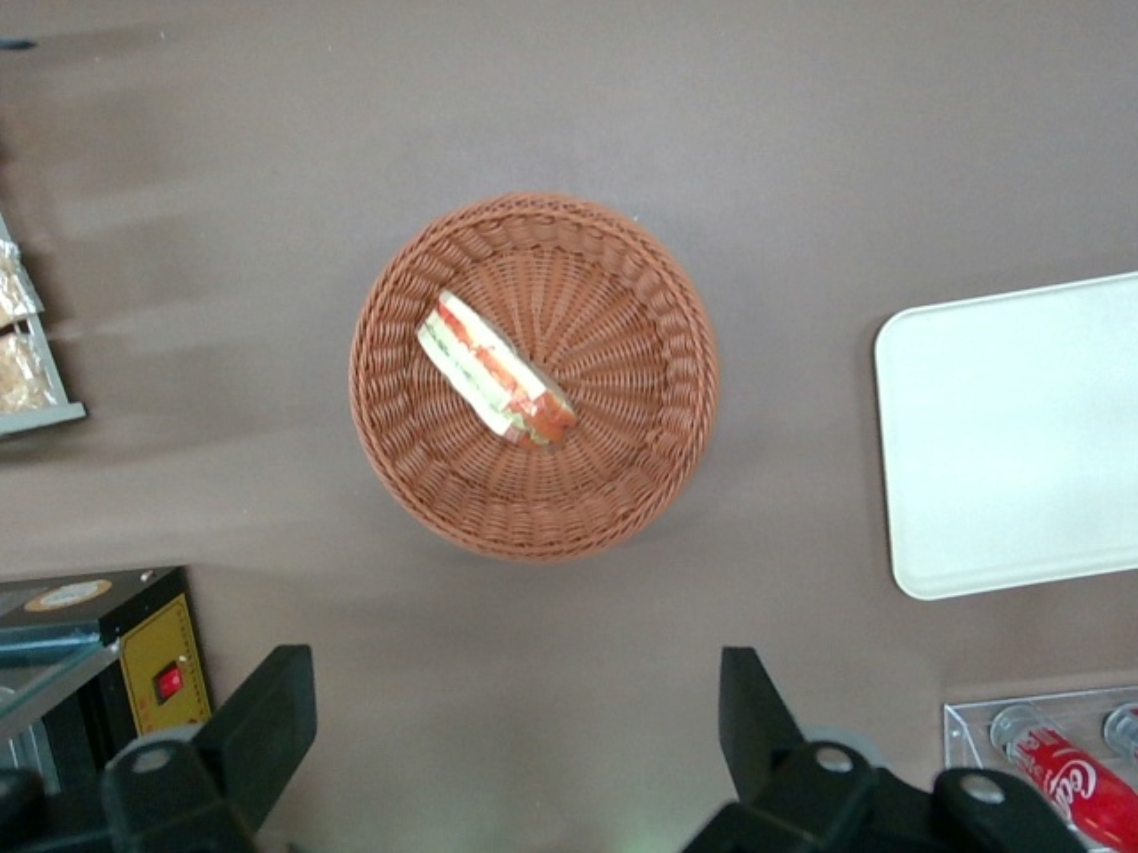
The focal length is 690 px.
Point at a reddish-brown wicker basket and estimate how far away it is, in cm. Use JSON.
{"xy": [578, 285], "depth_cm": 57.4}
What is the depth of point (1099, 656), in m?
0.647
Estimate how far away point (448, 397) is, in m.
0.595
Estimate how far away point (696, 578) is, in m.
0.635
